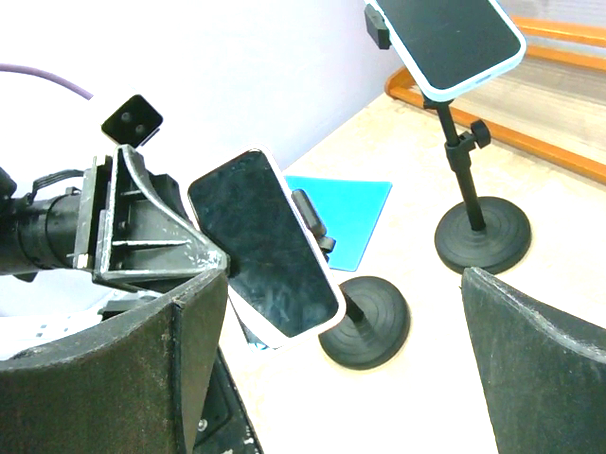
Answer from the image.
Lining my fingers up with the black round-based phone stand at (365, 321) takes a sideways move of 22 millimeters to the right.
